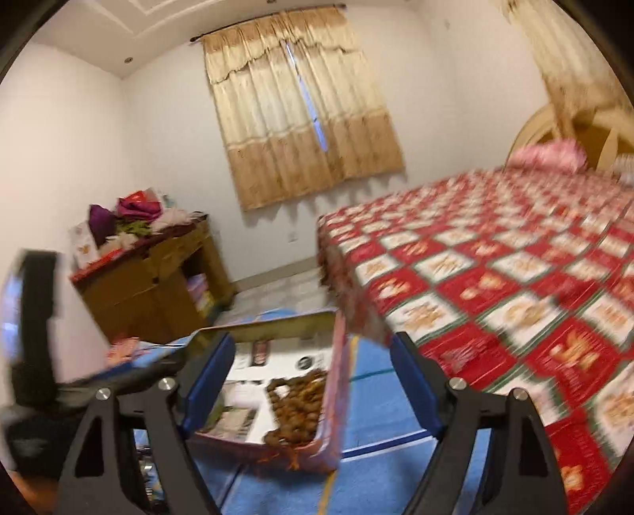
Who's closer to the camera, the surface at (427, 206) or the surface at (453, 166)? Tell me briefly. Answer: The surface at (427, 206) is closest.
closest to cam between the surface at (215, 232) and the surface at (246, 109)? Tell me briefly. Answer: The surface at (246, 109), I think.
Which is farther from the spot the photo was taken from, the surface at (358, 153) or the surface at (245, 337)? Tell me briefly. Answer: It's the surface at (358, 153).
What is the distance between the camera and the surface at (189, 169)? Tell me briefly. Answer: It's roughly 1.83 m from the lens.
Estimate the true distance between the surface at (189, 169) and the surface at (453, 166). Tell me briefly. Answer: Roughly 2.54 m in a straight line.
